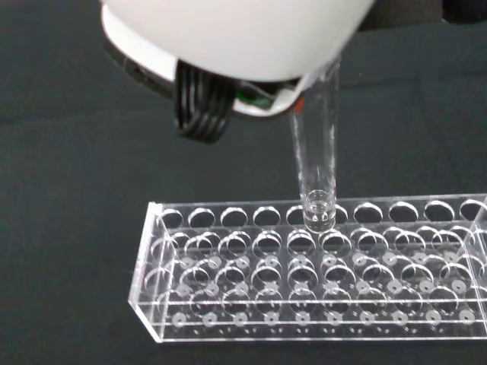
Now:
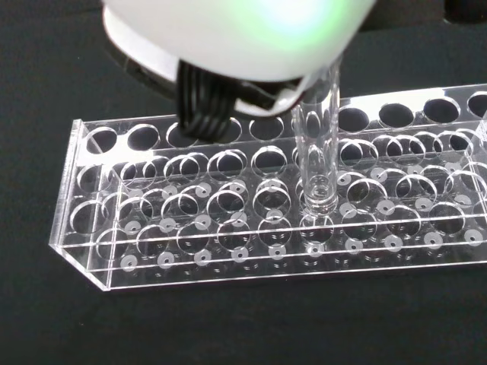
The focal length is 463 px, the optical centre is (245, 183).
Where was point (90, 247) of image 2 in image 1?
[152, 305]
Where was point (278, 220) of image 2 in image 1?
[306, 292]
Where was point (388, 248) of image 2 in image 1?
[396, 322]
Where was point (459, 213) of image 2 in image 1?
[453, 297]
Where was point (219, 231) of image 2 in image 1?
[257, 298]
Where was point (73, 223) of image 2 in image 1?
[146, 286]
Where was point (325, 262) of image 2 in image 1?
[342, 330]
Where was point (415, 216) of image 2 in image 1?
[418, 297]
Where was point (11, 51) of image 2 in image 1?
[86, 134]
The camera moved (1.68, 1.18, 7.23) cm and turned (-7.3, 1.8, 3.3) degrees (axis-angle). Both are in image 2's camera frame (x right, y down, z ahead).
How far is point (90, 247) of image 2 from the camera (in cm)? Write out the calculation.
In image 1: (152, 305)
Lens distortion: small
Without the rotation = (152, 305) rotated by (7.3, -1.8, -3.3) degrees = (145, 250)
Parallax in x = 145 - 90 = 55 px
Pixels from centre = 145 - 245 = -100 px
Depth = (focal length × move right - pixels from centre × move ahead) / parallax = (463 × 1.68 - (-100) × 7.23) / 55 = (777.84 - (-723)) / 55 = 1500.84 / 55 = 27.3 cm
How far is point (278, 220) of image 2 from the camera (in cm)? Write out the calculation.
In image 1: (306, 292)
Lens distortion: small
Without the rotation = (306, 292) rotated by (7.3, -1.8, -3.3) degrees = (294, 228)
Parallax in x = 294 - 278 = 16 px
Pixels from centre = 294 - 245 = 49 px
Depth = (focal length × move right - pixels from centre × move ahead) / parallax = (463 × 1.68 - 49 × 7.23) / 16 = (777.84 - 354.27) / 16 = 423.57 / 16 = 26.5 cm
